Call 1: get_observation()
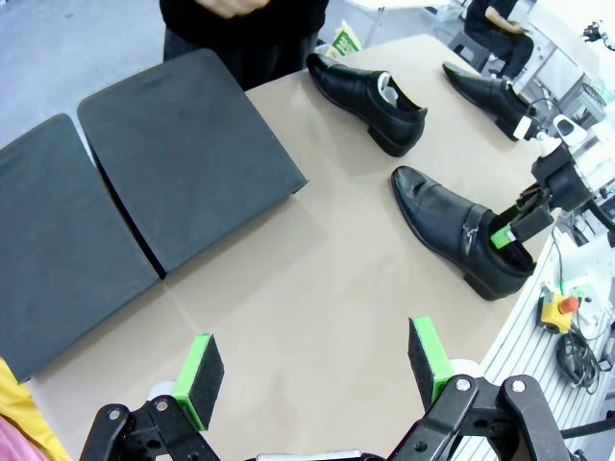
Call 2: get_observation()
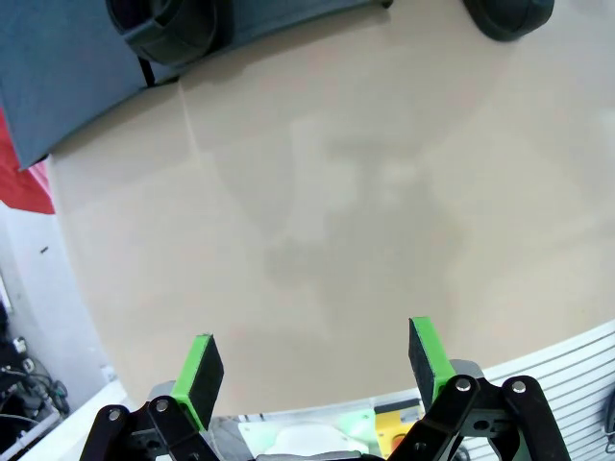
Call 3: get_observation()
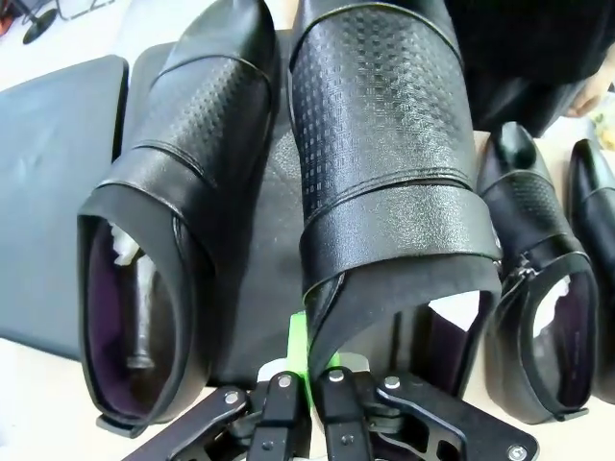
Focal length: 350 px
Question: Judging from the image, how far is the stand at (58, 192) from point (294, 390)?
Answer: About 0.252 m.

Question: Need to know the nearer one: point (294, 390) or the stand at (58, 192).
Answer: Point (294, 390).

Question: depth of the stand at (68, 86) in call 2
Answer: About 0.268 m.

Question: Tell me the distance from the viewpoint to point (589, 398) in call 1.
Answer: About 0.636 m.

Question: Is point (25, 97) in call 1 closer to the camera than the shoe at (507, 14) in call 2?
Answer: No.

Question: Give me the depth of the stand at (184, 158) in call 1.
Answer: About 0.390 m.

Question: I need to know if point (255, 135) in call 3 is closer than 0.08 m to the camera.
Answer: No.

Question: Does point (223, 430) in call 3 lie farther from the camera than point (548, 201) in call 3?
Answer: No.

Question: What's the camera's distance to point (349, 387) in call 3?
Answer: About 0.099 m.

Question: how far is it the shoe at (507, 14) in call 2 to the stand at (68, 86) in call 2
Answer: About 0.413 m.

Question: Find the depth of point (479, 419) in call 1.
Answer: About 0.090 m.

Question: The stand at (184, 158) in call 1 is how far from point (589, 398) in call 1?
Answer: About 1.071 m.

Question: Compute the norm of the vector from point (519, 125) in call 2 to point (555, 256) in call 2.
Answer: About 0.139 m.

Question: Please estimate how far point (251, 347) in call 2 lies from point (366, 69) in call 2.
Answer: About 0.309 m.

